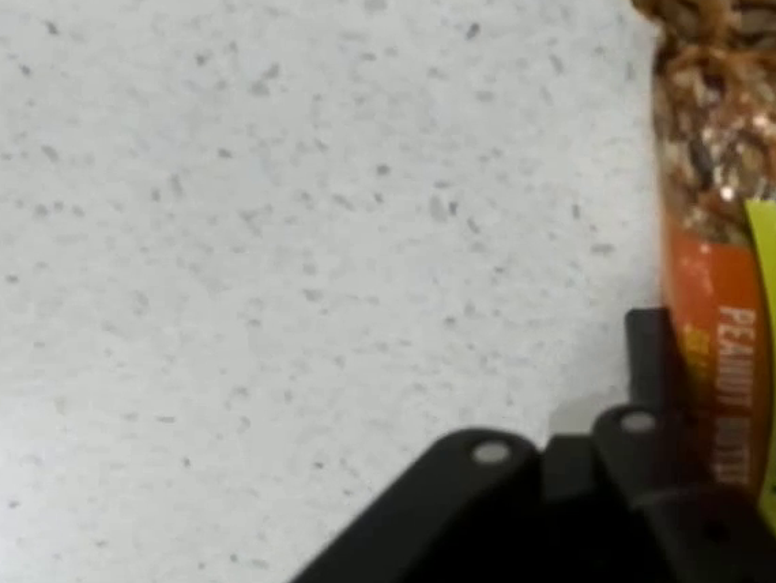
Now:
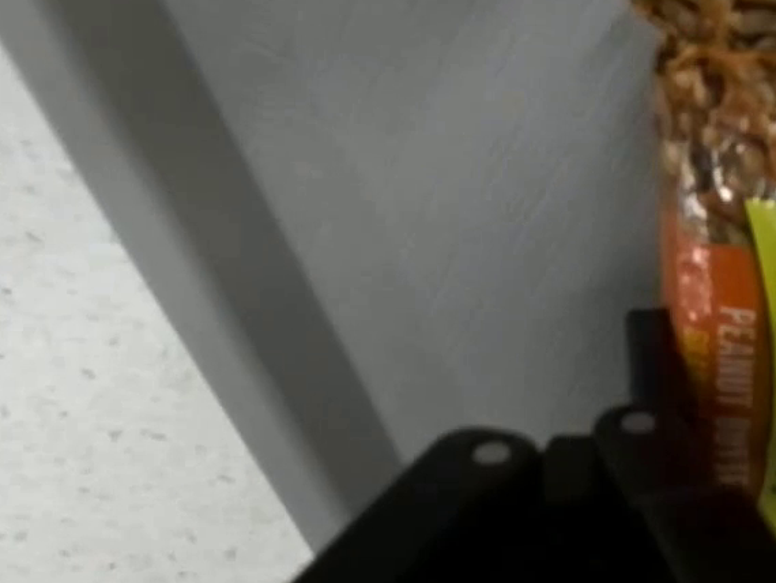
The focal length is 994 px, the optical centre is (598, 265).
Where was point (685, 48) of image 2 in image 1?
moved
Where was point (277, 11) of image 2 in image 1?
out of view
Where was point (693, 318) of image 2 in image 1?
moved
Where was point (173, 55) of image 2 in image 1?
out of view
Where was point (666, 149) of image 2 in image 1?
moved
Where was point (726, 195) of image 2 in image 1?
moved
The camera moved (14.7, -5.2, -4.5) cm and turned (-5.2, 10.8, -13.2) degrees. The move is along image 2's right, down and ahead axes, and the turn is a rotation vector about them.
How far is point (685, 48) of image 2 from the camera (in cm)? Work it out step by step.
Match in image 1: it moved, so can't triangulate
Depth by eye ≈ 12.9 cm
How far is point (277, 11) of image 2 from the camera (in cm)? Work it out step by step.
Match in image 1: out of view, so can't triangulate
Depth by eye ≈ 16.5 cm
